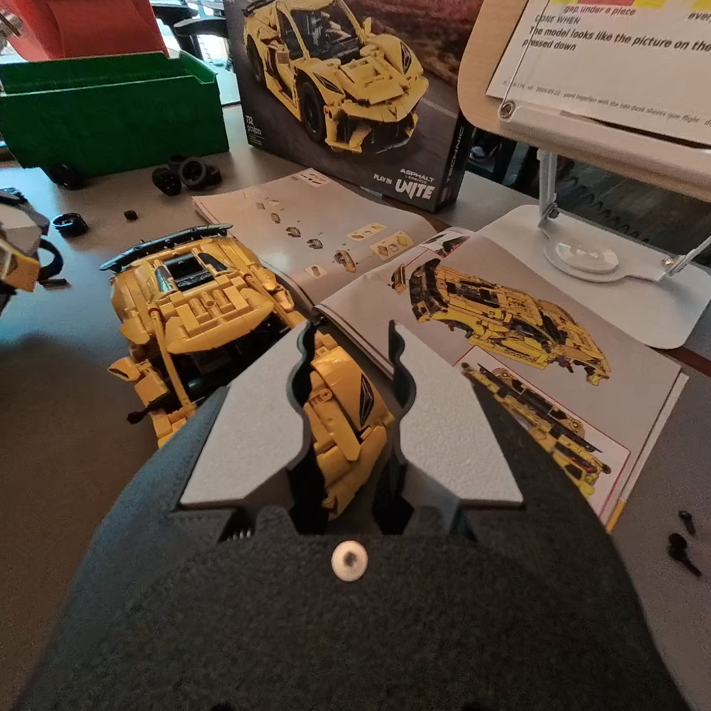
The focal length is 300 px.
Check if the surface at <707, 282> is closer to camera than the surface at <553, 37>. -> no
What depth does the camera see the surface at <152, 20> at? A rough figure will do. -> 78 centimetres
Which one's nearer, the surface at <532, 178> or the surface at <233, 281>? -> the surface at <233, 281>
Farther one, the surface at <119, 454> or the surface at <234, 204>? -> the surface at <234, 204>
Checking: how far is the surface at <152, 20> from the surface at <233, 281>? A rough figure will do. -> 109 centimetres
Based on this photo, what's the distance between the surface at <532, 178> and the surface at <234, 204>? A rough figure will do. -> 141 centimetres
